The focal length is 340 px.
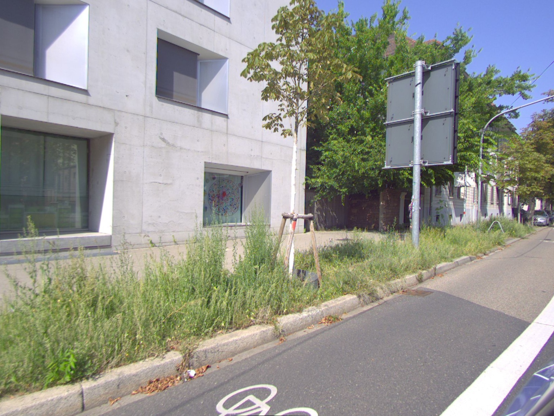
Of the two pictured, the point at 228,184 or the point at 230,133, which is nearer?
the point at 230,133

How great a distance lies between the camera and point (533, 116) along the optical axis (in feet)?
100

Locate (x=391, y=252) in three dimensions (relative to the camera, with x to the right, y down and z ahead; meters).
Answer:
(2.55, 0.95, 7.70)

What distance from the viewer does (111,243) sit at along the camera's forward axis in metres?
9.17

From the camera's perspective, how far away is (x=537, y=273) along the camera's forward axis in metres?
8.27

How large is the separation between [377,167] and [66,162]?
496 inches

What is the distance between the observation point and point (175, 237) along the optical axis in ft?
34.9

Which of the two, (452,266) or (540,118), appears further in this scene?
(540,118)

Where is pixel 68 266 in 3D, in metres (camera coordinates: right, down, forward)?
(-4.42, 1.19, 7.18)

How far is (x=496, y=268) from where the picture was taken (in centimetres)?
902

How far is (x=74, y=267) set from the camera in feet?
23.4

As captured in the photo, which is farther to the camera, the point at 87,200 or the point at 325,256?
the point at 87,200

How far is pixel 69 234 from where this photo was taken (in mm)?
9046

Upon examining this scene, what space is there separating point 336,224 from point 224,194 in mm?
7876

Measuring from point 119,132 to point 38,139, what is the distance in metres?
2.24

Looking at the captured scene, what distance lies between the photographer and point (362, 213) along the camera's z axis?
1901 cm

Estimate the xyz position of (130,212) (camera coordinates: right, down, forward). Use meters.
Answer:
(-4.12, 0.13, 9.55)

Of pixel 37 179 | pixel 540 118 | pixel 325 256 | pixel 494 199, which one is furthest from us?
pixel 494 199

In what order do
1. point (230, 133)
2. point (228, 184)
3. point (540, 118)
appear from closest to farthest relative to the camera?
1. point (230, 133)
2. point (228, 184)
3. point (540, 118)

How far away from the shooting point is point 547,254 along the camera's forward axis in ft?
39.9

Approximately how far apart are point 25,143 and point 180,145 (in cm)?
407

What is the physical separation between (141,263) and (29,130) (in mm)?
4949

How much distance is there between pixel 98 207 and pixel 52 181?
4.57 ft
